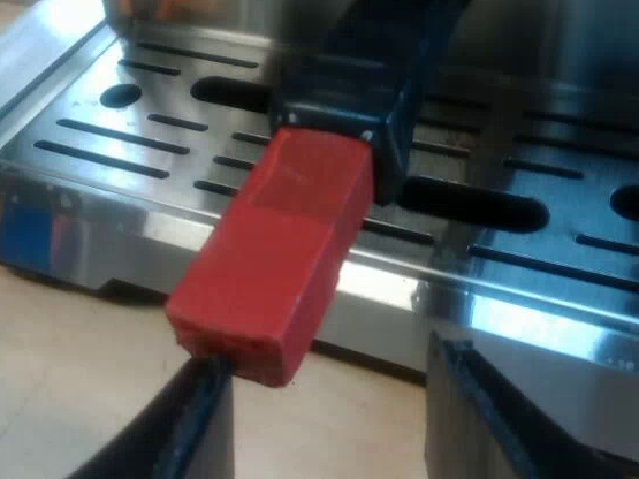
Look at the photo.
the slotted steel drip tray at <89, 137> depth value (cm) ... 32.2
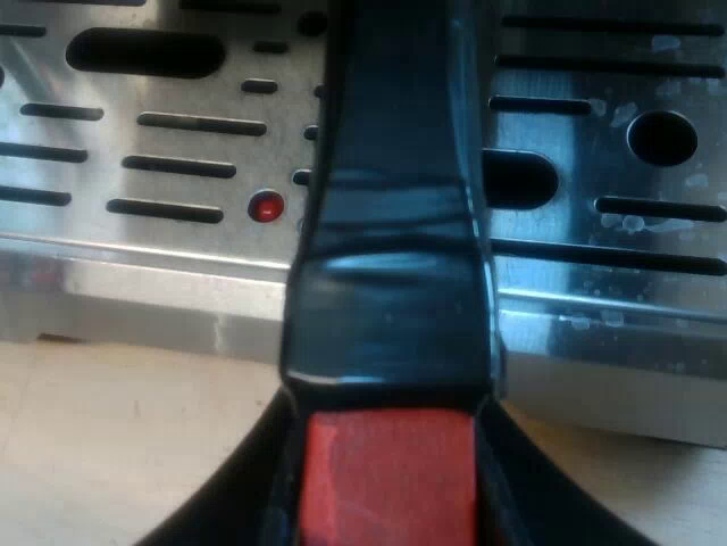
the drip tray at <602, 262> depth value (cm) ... 19.2
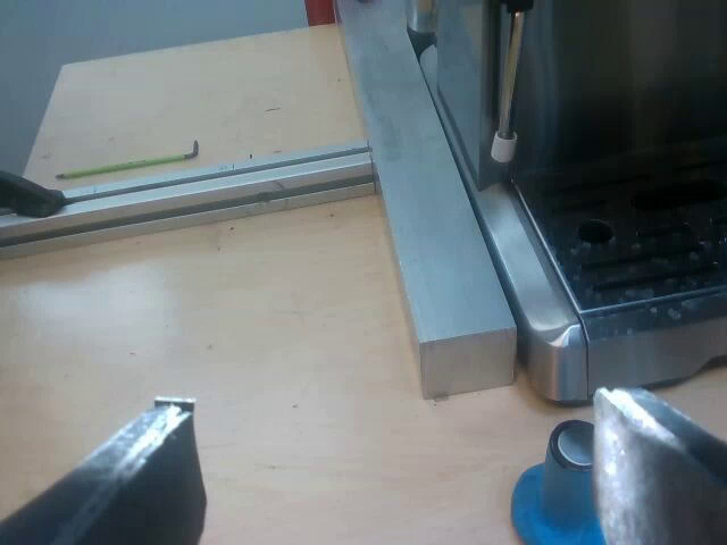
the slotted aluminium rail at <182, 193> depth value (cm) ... 48.5
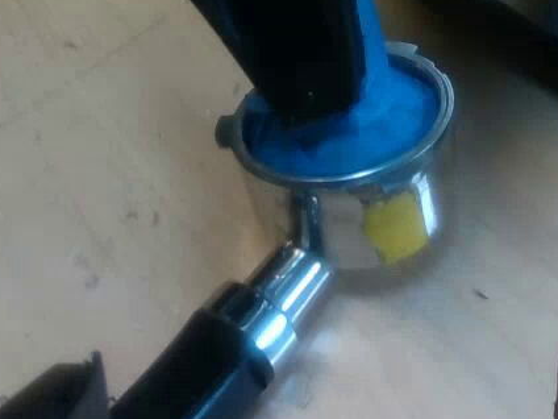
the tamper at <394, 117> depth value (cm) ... 20.5
